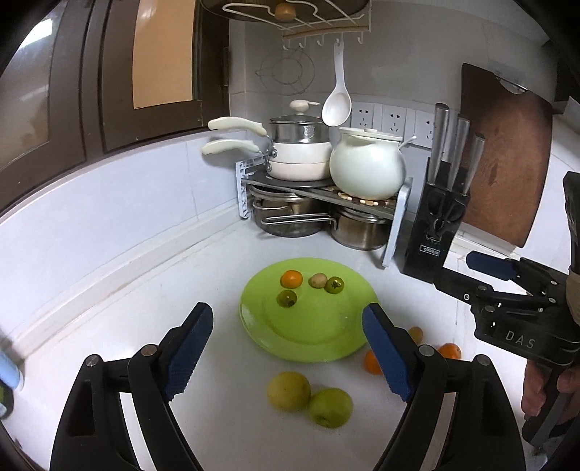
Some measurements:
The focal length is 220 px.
Q: How far off is the spot at pixel (215, 122) from whoever took this picture (inches)?
A: 15.4
Q: From the viewpoint of this shot, is the spot at pixel (375, 208) under 8in away?
A: No.
Q: Distance from camera: which is greater, the spot at pixel (281, 334) or the spot at pixel (356, 237)?
A: spot at pixel (356, 237)
Q: I need to know which is nearer the camera, the spot at pixel (384, 332) or the spot at pixel (277, 136).
A: spot at pixel (384, 332)
Q: Can you estimate how far the spot at pixel (215, 122) is from the spot at pixel (356, 237) (inches)?
A: 15.5
